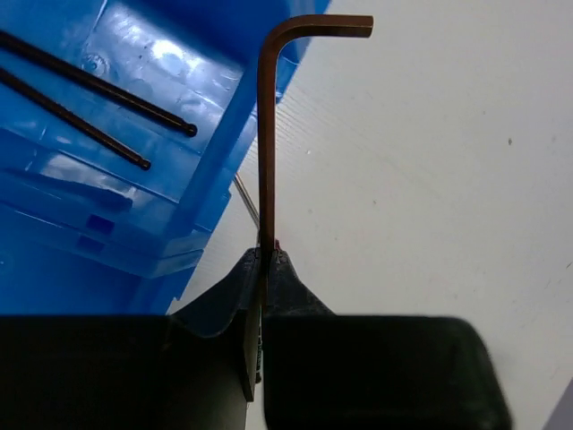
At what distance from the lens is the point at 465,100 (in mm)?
362

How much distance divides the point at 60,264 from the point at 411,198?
324 mm

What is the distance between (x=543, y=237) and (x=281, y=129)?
1.302ft

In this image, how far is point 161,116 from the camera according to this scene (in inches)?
10.18

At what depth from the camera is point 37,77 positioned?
230 mm

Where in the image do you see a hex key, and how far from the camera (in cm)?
(266, 134), 11.6 cm

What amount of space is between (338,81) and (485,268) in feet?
0.988

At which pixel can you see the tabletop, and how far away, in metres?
(430,179), 0.369 metres

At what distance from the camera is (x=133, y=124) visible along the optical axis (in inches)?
10.11

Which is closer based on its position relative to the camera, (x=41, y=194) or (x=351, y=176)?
(x=41, y=194)

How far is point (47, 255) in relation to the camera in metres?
0.257

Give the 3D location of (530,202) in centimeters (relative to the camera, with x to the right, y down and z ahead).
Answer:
(31.4, -2.1, 43.5)

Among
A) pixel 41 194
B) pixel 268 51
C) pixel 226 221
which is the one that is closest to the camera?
pixel 268 51

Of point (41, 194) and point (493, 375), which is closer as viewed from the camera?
point (493, 375)

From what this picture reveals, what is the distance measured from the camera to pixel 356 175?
336 mm

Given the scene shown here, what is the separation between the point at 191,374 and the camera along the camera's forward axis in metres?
0.049

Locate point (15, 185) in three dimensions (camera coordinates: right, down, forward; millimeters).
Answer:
(-112, -14, 148)

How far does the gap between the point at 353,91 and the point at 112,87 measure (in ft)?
0.648

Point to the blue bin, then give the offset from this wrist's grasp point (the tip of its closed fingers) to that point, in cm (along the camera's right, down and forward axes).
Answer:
[219, 161], offset (-3.6, -5.6, 9.4)

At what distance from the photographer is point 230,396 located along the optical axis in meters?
0.065
